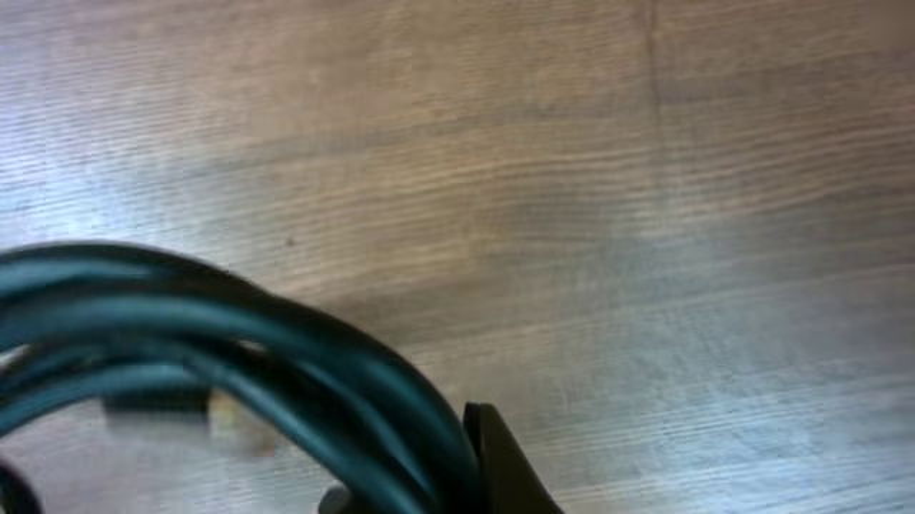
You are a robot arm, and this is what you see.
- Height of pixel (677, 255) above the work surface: 0.0 cm
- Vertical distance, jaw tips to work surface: 8.0 cm
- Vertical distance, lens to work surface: 17.2 cm
